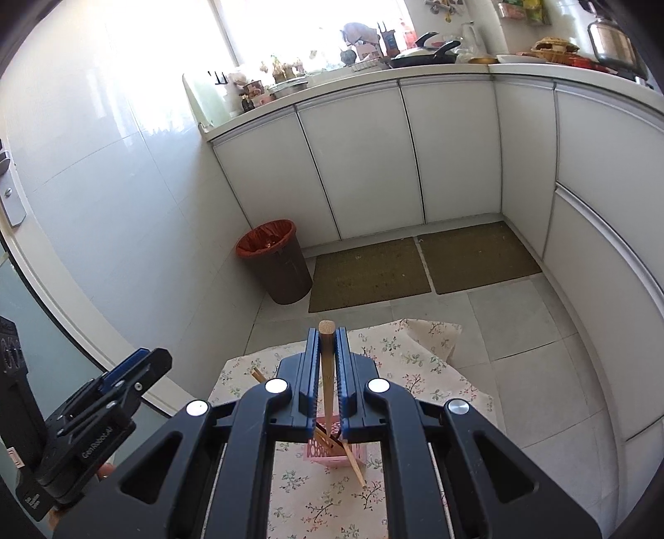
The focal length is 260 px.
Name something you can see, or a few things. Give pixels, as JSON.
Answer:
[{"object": "holder", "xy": [332, 454]}, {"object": "wooden utensil handle", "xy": [327, 373]}, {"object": "loose chopstick", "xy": [355, 467]}]

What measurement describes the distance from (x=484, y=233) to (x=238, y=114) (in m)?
1.41

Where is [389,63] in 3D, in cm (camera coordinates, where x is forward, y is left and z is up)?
(90.3, -29.9, 102.2)

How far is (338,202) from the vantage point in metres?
1.08

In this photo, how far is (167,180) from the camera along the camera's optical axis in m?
0.69

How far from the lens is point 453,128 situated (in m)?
0.80

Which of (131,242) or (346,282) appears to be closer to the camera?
(131,242)

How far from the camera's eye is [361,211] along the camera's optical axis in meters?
1.10

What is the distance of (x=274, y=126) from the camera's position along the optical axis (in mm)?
874

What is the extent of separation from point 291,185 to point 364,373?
105.6cm

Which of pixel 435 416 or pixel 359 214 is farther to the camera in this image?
pixel 359 214

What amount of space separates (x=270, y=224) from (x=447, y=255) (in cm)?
79.3

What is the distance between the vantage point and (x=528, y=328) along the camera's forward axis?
0.65 metres

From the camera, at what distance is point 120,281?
49.3cm

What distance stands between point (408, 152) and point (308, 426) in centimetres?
104.0

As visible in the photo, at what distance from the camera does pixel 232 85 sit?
3.635 ft

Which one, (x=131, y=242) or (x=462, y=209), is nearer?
(x=131, y=242)

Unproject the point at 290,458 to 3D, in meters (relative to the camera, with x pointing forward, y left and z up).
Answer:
(0.381, 0.069, -0.341)
